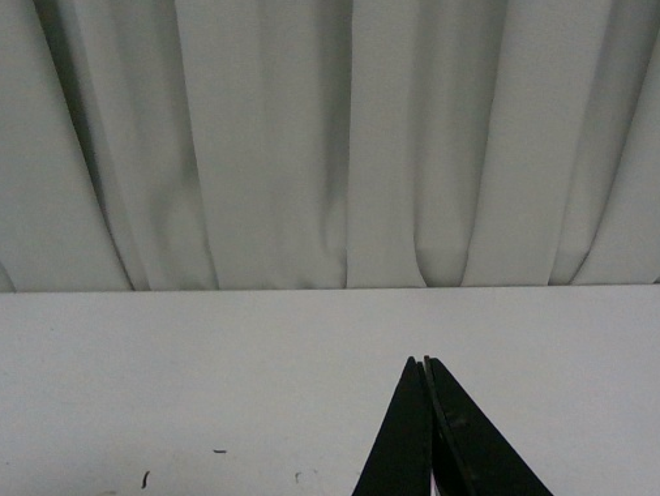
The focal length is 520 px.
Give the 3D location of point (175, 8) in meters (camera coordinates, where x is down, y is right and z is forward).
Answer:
(-0.186, -0.119, 0.409)

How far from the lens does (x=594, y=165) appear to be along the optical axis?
480 millimetres

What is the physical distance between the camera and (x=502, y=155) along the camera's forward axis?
0.461 m

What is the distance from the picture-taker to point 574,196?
0.498 m

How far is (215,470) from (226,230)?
0.767 ft

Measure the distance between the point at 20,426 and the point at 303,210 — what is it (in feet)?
0.992

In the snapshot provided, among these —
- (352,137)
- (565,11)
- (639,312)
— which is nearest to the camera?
(565,11)

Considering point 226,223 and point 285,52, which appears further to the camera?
point 226,223

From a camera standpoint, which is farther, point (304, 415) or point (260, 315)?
point (260, 315)

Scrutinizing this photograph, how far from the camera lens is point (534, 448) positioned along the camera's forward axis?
389mm

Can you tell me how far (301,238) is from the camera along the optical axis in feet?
1.775

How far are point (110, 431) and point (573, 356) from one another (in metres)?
0.409

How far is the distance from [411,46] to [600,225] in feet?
0.893

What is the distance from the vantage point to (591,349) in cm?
47.8

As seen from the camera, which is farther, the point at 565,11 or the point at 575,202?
the point at 575,202

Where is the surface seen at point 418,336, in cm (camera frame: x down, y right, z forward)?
(8.7, 8.7, 50.8)

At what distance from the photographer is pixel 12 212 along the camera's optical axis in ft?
1.736

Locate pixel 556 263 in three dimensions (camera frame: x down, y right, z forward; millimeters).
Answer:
(16, 247, 553)

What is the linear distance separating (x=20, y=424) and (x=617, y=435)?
48.3 centimetres

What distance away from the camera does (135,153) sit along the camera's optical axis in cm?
48.4

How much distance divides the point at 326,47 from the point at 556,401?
1.166ft

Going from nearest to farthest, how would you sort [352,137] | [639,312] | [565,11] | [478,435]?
[478,435], [565,11], [352,137], [639,312]

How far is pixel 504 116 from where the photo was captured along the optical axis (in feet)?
1.438
